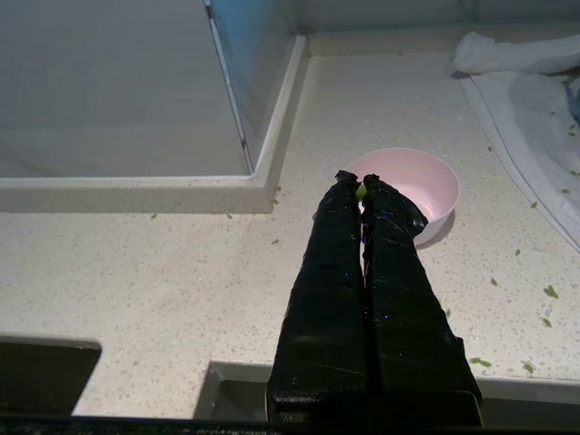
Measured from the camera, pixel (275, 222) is 44.4 centimeters away.
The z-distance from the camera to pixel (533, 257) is 36.6 centimeters.
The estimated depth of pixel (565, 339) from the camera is 30.7 centimeters.
